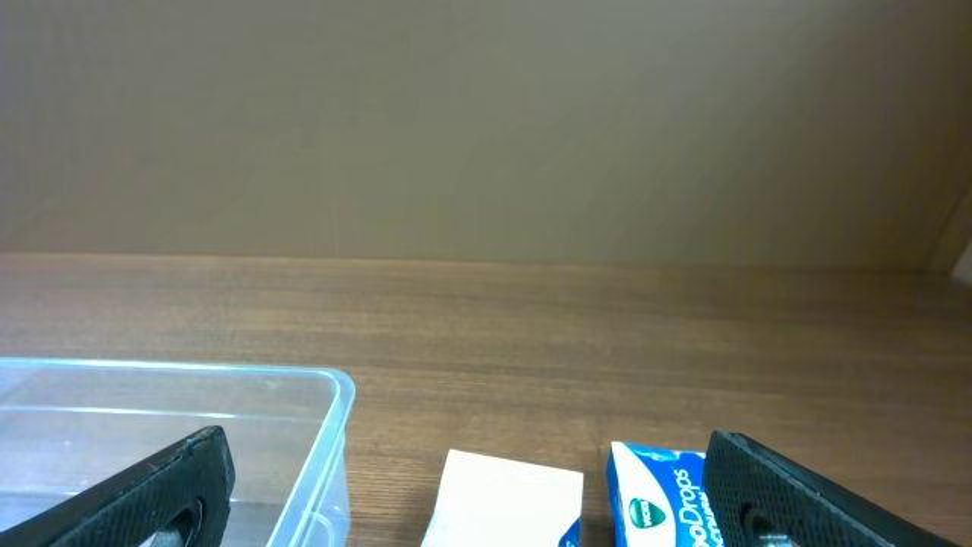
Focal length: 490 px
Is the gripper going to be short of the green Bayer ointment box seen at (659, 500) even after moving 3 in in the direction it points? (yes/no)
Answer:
yes
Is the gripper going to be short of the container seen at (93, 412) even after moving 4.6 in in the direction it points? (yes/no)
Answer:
yes
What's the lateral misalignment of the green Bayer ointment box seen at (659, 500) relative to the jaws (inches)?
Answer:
Something like 3.8 in to the right.
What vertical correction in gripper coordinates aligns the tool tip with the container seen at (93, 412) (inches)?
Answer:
Shift 5.4 in down.
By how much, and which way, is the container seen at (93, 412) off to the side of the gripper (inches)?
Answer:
About 9.7 in to the left.
